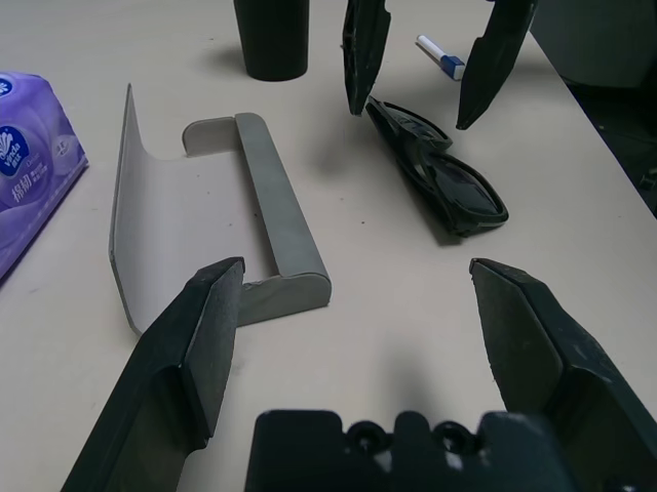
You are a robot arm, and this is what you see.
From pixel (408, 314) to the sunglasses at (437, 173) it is 9.3cm.
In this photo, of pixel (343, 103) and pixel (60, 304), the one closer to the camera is pixel (60, 304).
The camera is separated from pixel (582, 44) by 194.5cm.
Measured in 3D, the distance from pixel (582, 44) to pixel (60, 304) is 243.6cm.
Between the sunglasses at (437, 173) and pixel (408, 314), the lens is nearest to pixel (408, 314).
